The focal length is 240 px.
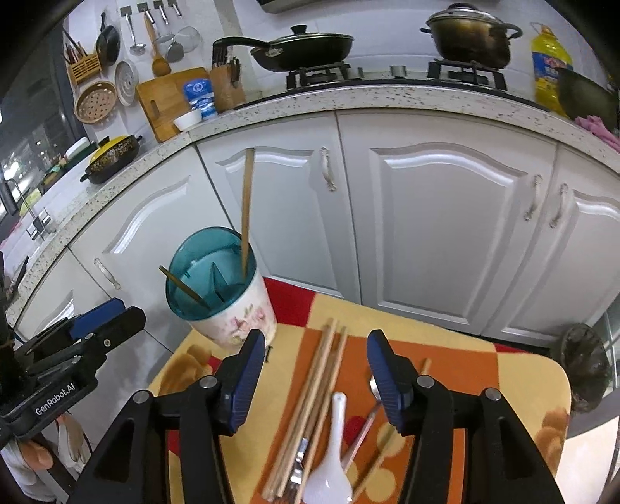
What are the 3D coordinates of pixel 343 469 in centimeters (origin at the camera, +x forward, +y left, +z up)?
(18.5, -3.2, -20.0)

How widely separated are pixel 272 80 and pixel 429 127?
0.897 m

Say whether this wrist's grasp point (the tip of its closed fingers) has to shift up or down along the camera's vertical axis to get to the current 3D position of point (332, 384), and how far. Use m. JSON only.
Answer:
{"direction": "down", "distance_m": 0.089}

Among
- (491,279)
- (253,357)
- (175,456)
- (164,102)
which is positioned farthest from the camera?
(164,102)

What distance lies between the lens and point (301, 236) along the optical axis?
701mm

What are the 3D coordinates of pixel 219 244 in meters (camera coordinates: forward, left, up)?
(0.299, 0.123, 0.040)

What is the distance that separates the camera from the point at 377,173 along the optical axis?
450 mm

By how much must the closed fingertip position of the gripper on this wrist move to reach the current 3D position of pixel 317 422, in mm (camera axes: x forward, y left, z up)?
(99, -4, -127)

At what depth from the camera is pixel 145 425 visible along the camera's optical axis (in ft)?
0.163

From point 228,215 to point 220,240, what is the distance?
545mm

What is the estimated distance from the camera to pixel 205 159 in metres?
0.618

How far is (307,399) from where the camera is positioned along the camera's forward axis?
247 millimetres

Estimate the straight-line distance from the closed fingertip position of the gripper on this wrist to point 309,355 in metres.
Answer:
0.178

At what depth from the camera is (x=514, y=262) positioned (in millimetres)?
418

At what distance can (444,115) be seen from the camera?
294 millimetres

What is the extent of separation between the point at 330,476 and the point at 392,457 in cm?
6.7

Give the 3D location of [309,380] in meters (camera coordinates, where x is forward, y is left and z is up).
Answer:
(0.266, 0.003, -0.125)

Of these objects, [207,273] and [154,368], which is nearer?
[207,273]

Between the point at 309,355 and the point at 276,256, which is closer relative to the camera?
the point at 309,355

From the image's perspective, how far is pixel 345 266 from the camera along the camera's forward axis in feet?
2.352

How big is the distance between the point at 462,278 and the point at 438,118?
0.402m

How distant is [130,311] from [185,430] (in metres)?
0.121

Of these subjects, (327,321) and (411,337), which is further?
(327,321)

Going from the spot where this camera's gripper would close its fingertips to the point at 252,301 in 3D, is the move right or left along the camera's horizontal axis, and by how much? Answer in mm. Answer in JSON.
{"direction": "left", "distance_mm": 66}

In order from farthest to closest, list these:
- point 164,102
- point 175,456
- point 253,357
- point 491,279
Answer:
point 164,102
point 491,279
point 175,456
point 253,357

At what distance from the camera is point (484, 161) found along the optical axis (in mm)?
316

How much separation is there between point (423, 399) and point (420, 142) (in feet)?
1.430
